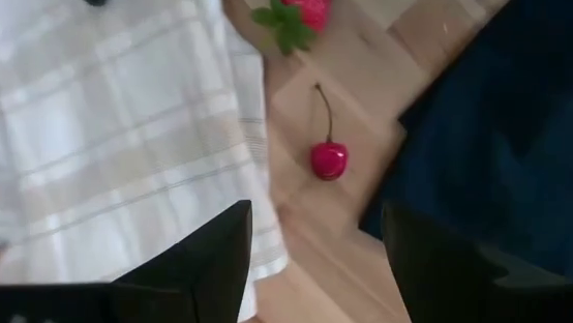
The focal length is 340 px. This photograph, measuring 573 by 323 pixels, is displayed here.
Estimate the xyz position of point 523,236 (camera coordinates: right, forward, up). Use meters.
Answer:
(0.131, 0.183, -0.041)

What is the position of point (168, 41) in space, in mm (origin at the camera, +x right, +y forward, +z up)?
(-63, 177, 63)

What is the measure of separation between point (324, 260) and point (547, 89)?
0.150 m

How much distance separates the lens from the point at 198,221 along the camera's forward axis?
199 millimetres

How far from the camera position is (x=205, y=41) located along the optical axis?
0.591 feet

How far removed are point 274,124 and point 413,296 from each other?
0.136 metres

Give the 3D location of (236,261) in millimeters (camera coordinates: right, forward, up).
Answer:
(-12, 84, -25)

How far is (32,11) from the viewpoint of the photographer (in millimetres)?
191

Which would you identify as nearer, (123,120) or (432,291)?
(432,291)

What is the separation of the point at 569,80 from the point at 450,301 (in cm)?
14.6

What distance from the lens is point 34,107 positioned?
0.204 metres

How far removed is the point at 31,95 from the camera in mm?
204

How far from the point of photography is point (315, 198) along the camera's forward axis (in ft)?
0.671

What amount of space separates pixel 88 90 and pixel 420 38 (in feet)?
0.642

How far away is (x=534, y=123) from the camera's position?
0.550 feet

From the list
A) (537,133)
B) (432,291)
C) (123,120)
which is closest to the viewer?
(432,291)

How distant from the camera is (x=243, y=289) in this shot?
0.093 meters

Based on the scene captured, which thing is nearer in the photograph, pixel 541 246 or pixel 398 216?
pixel 398 216

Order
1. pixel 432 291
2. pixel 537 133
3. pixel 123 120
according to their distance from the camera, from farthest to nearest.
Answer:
pixel 123 120
pixel 537 133
pixel 432 291

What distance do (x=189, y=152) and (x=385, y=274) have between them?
138mm

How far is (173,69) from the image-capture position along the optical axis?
0.591 feet

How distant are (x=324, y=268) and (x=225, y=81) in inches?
5.00

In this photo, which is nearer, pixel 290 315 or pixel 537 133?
pixel 537 133
